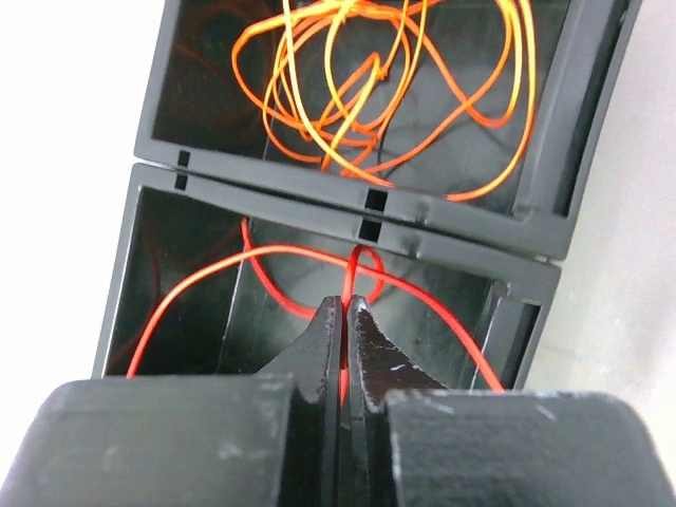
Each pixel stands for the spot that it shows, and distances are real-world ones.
distance from point column 562, row 322 to point column 563, row 240 is roughly 5.1 centimetres
The Euclidean distance from point column 99, row 358 to point column 340, row 346 measures 14.8 centimetres.
Relative to the camera, point column 264, row 95 sits at a depth of 23.3 centimetres.
Of point column 656, row 318 and point column 99, row 358, the one nearer the lens is point column 656, row 318.
